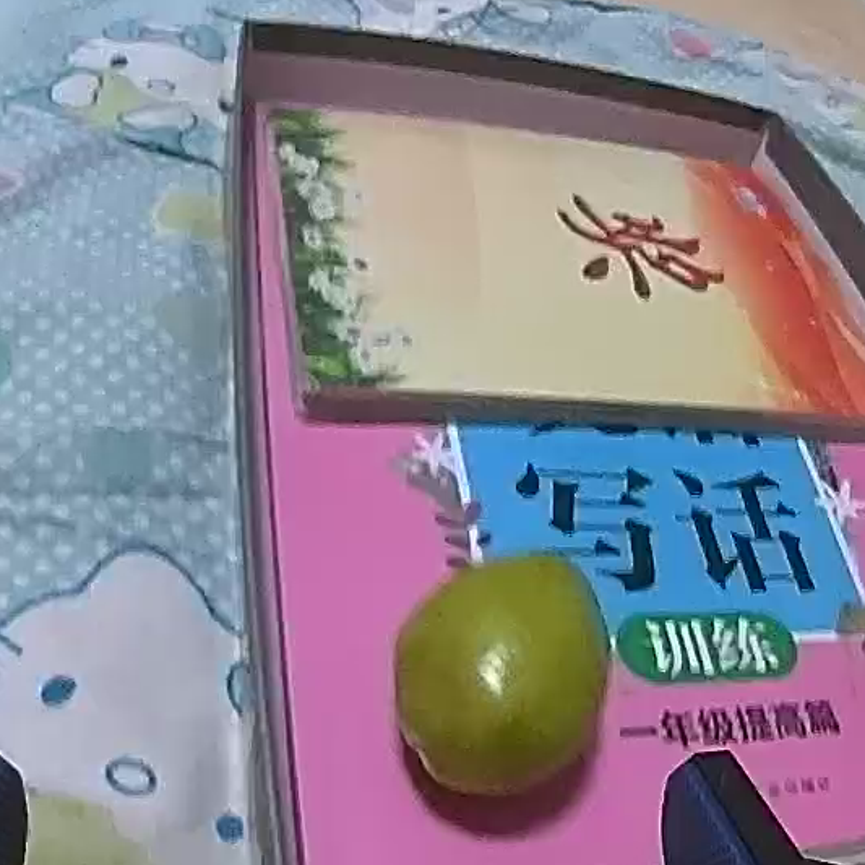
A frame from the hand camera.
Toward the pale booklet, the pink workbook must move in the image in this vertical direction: up.
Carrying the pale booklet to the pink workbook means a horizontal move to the left in the frame.
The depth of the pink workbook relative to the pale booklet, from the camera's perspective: closer.
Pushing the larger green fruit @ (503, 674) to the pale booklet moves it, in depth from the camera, farther
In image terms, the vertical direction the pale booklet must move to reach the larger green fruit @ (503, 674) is down.
